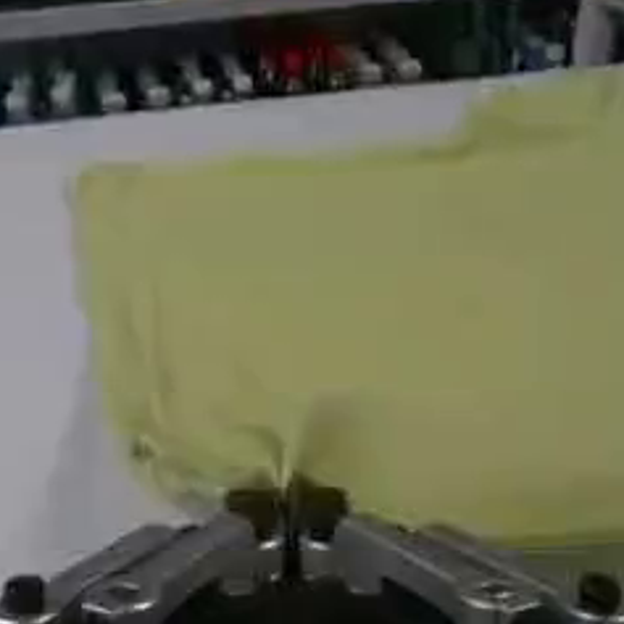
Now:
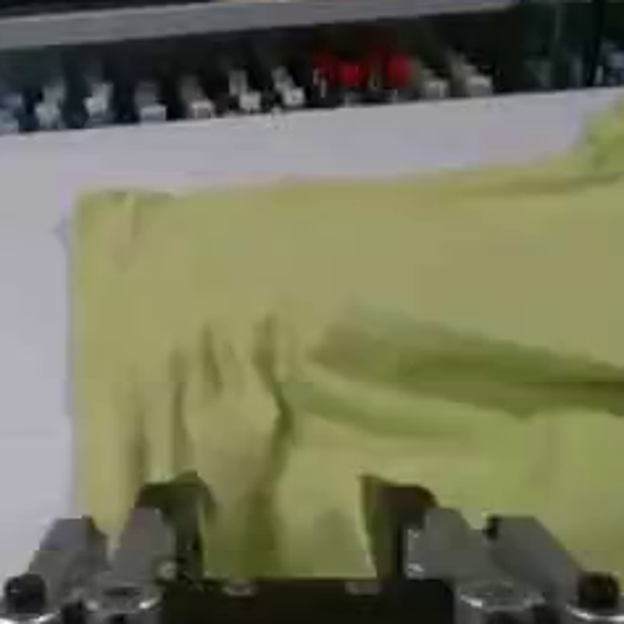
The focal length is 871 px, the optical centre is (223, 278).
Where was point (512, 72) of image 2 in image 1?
[440, 56]
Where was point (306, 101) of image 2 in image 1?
[254, 86]
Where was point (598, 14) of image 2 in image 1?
[513, 3]
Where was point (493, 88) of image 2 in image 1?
[423, 71]
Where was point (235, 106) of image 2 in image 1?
[188, 91]
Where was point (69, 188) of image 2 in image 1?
[53, 174]
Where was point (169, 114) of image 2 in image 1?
[129, 101]
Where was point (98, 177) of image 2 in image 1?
[87, 159]
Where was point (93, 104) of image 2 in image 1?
[58, 93]
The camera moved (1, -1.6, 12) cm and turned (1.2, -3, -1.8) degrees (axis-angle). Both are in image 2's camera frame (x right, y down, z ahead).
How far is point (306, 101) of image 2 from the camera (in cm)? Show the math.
In image 1: (254, 86)
Lens distortion: small
With the camera's turn undone = (254, 86) rotated by (-1.2, 3, 1.8) degrees = (305, 106)
Parallax in y = 106 - 101 = 5 px, too small to triangulate
Depth by eye ≈ 130.4 cm
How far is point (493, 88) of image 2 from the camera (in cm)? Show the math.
In image 1: (423, 71)
Lens distortion: small
With the camera's turn undone = (423, 71) rotated by (-1.2, 3, 1.8) degrees = (477, 95)
Parallax in x = 477 - 493 = -16 px
Pixels from centre = 477 - 223 = 254 px
Depth = (focal length * move right - pixels from centre * move ahead) / parallax = (871 * 1 - 254 * 12) / (-16) = (871 - 3048) / (-16) = -2177 / (-16) = 136.1 cm
